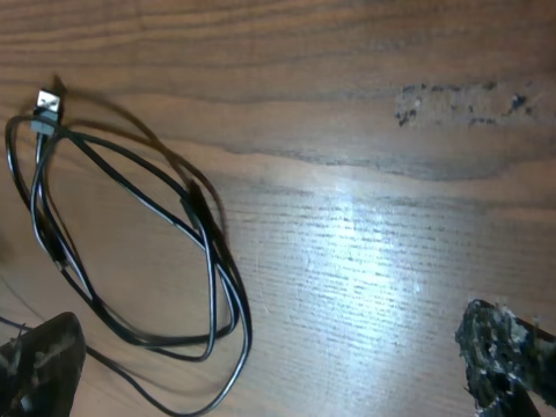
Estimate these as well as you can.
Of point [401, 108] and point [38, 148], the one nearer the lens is point [401, 108].
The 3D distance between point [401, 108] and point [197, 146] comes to 109 mm.
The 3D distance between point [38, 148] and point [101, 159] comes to 62 mm.
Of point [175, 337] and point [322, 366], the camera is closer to point [322, 366].
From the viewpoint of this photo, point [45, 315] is 380 mm away.
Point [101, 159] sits 243 mm from the camera.
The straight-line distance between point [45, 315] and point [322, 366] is 307 mm.
